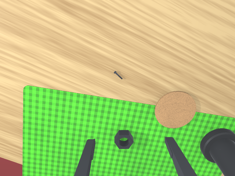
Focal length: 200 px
Need depth of the coaster at pixel (175, 109) from the camera. Use a full sentence.
Answer: The distance between the lens and the coaster at pixel (175, 109) is 439 mm.
Please report the distance between the lens and the nut at pixel (125, 143). Use a full sentence.
Answer: The distance between the lens and the nut at pixel (125, 143) is 463 mm.
Camera distance of the bolt at pixel (118, 75)? Use a full sentence.
Answer: The z-distance from the camera to the bolt at pixel (118, 75) is 408 mm.
What's the z-distance of the spot at (41, 56) from the camera? Use a full sentence.
Answer: In camera coordinates, the spot at (41, 56) has a depth of 395 mm.
Compute the norm of the vector from the spot at (52, 104) to the coaster at pixel (175, 109). Use a full sentence.
Answer: The vector from the spot at (52, 104) to the coaster at pixel (175, 109) has a length of 274 mm.
What is the distance between the camera and the spot at (141, 61)? Use a full sentence.
Answer: The distance between the lens and the spot at (141, 61) is 403 mm.
